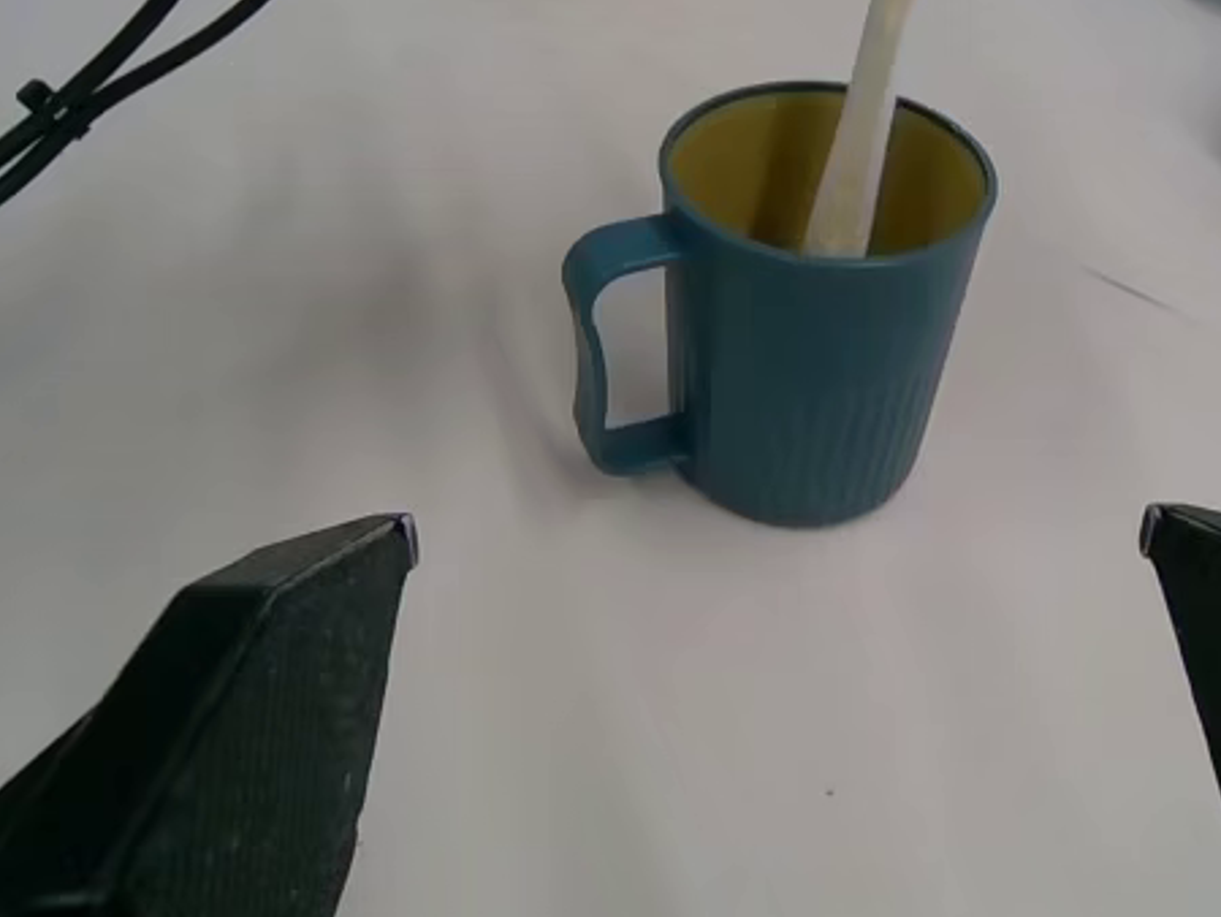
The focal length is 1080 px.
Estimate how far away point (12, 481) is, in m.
0.286
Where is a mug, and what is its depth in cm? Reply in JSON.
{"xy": [804, 359], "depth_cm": 24.2}
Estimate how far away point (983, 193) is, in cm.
24.4
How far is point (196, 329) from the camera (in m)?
0.327
